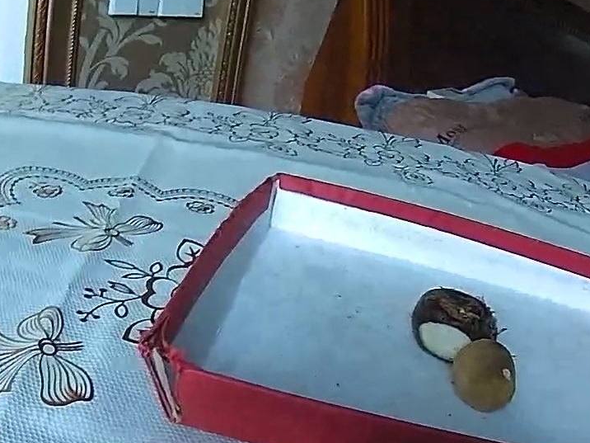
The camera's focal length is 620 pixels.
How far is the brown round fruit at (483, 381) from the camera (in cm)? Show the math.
Real span ≈ 3.0 cm
Edge pixels: (483, 340), (483, 411)
Apparent span = 411 - 340 = 71 px
Depth = focal length · real span / apparent span = 620 · 3.0 / 71 = 26.2 cm
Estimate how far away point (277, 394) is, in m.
0.194
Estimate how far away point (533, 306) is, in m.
0.347
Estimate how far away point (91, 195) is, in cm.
37.7
